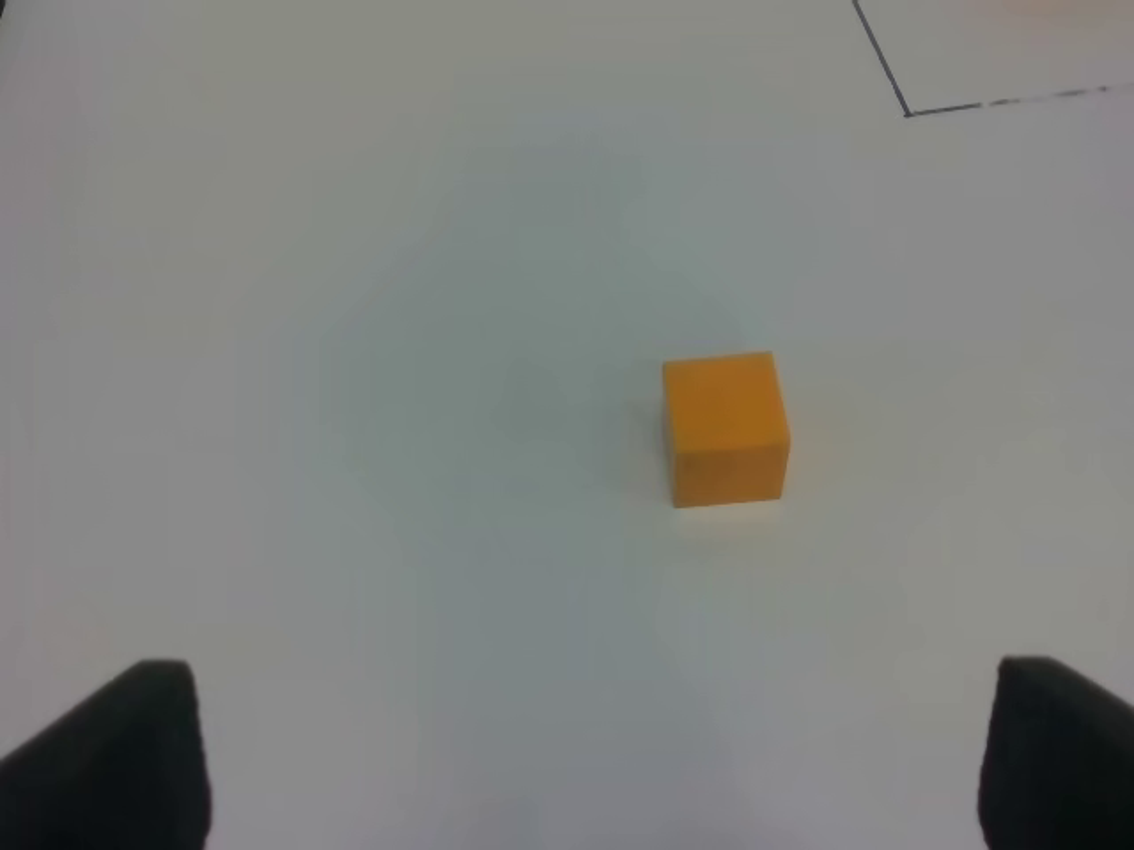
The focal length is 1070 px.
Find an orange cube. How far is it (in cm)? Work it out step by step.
Position in the image: (727, 420)
Opposite edges: (721, 358), (734, 501)
Size in the image = √((734 - 721)² + (501 - 358)²) = 144 px
Physical size ≈ 5.1 cm
Distance from the camera = focal length · physical size / size in the image = 1070 · 5.1 / 144 = 37.9 cm
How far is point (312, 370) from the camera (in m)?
0.435
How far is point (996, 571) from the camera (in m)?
0.364
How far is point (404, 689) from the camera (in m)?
0.355
